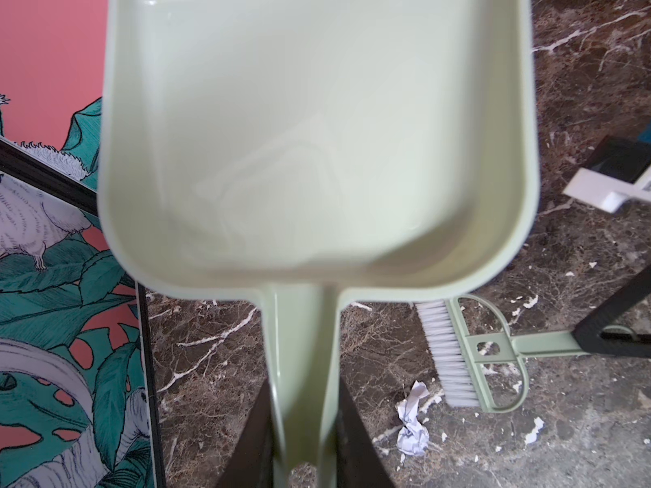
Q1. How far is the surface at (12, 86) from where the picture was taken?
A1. Around 0.348 metres.

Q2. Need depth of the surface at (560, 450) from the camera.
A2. 0.323 metres.

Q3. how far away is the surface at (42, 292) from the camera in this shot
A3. I'd estimate 0.386 metres.

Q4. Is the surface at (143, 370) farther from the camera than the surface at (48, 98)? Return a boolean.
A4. true

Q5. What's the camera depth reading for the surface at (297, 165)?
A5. Maybe 0.084 metres.

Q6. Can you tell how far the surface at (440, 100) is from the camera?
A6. That's 0.079 metres.

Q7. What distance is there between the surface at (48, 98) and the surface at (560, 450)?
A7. Around 0.794 metres, point to point.

